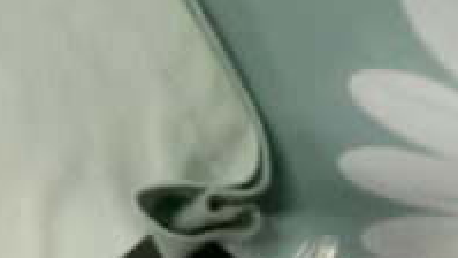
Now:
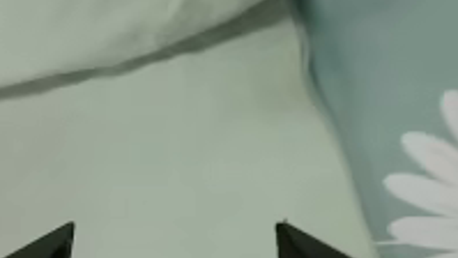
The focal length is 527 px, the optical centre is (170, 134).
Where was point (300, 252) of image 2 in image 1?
on the gripper
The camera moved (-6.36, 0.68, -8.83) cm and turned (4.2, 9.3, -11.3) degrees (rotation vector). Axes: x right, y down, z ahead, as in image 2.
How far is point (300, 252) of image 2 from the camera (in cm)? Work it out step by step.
Match in image 1: it moves with the camera, so can't triangulate
Depth by eye ≈ 16.9 cm
